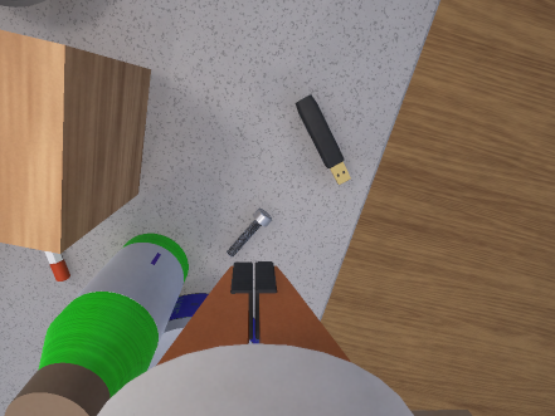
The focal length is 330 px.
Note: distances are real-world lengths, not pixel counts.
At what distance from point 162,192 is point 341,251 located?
0.122 m

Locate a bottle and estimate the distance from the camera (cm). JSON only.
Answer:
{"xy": [103, 334], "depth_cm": 12.7}

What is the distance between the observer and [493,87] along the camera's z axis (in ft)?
3.128

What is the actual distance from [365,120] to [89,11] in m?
0.160

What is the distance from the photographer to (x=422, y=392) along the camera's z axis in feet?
4.227

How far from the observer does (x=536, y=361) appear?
4.142ft

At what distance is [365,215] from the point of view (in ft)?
3.449

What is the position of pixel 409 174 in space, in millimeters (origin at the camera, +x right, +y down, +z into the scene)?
(394, -100, 1017)

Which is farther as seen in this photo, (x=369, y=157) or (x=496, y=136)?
(x=496, y=136)

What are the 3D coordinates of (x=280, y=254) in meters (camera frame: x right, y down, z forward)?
(0.001, 0.031, 0.220)

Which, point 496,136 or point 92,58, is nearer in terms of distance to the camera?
point 92,58

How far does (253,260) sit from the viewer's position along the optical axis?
8.69 inches

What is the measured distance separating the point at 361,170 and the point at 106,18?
165mm

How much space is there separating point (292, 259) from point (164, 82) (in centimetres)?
13.4

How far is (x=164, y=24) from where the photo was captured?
17.6 cm

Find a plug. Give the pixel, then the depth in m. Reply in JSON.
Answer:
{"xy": [322, 137], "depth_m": 0.188}

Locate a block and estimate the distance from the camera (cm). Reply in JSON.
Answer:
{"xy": [34, 136], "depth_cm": 10.8}

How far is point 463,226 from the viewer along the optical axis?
3.541 feet

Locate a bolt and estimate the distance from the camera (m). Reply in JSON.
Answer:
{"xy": [251, 230], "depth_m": 0.205}

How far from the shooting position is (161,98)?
0.187 meters

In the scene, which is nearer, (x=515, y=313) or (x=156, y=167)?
(x=156, y=167)
